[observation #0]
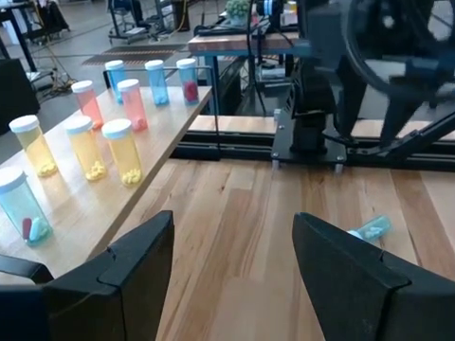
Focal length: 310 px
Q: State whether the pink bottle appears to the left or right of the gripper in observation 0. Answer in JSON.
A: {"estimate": "left"}
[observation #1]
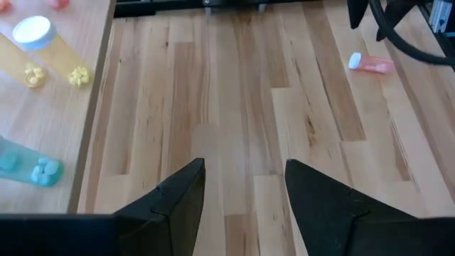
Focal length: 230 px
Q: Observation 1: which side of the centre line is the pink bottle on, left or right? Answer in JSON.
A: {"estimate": "right"}
